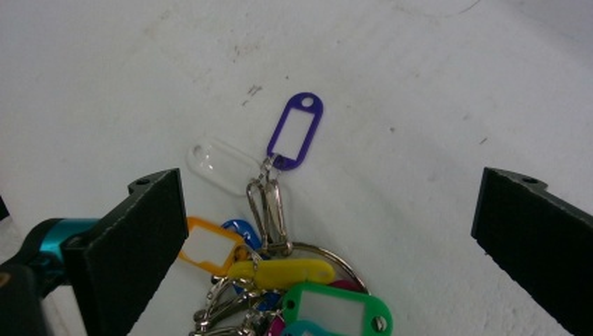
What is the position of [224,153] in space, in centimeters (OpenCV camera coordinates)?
(-4.1, -0.8, 17.4)

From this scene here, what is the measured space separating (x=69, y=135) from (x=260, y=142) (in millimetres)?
132

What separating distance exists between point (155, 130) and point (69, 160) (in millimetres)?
61

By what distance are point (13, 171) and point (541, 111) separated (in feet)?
1.030

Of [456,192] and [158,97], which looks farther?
[158,97]

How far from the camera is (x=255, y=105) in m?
0.181

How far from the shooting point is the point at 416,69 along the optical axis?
17.1 cm

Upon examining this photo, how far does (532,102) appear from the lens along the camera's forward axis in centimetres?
15.5

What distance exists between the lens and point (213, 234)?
0.153m

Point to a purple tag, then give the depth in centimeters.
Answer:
(294, 129), 17.2 centimeters

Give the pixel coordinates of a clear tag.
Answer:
[217, 167]

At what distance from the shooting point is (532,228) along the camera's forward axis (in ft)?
0.249

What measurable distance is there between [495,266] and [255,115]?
0.470 feet

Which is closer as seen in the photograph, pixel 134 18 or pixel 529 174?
pixel 529 174

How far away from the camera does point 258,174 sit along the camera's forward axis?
167 millimetres

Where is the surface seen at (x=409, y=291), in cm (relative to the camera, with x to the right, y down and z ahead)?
(5.2, 5.7, 13.9)

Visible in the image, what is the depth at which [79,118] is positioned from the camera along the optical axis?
0.201 metres

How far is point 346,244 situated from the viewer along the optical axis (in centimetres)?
15.0
